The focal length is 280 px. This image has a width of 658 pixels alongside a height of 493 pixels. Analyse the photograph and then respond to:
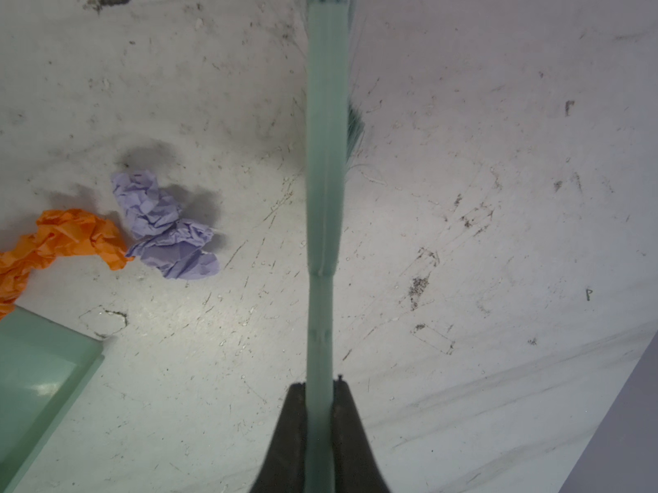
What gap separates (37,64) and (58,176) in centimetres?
4.8

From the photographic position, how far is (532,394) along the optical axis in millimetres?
316

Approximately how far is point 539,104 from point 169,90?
24.6 centimetres

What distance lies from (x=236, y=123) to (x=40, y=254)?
121 millimetres

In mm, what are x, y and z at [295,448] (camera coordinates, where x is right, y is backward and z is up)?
(-8, -67, -45)

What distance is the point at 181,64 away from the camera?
0.446 ft

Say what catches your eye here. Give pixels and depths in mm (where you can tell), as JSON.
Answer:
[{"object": "green brush", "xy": [323, 171]}, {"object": "lilac wads", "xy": [164, 230], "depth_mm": 151}]

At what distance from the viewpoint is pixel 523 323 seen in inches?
10.85

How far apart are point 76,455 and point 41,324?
95 mm

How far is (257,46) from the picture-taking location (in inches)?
5.66

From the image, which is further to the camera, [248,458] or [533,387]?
[533,387]

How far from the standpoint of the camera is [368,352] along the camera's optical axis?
22.9cm

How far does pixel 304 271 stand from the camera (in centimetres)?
19.1

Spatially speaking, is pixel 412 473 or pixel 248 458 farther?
pixel 412 473

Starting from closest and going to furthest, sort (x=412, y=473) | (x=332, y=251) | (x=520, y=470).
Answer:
(x=332, y=251), (x=412, y=473), (x=520, y=470)

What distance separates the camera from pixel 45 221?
5.23 inches

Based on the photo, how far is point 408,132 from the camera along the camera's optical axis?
0.602 feet

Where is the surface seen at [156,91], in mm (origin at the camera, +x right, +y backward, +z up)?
(-89, -136, 75)
